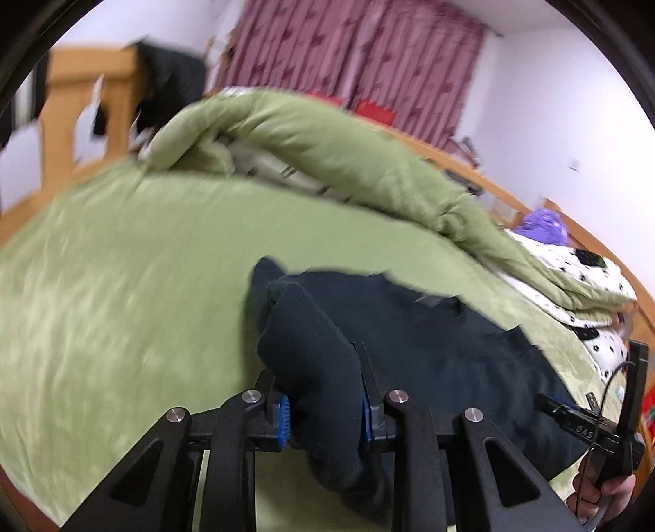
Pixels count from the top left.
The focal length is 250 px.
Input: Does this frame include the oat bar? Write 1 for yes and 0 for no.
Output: 0
Input: How far is the rolled green duvet at <328, 152> from me, looking through this camera, in mm? Digits only.
Output: 556
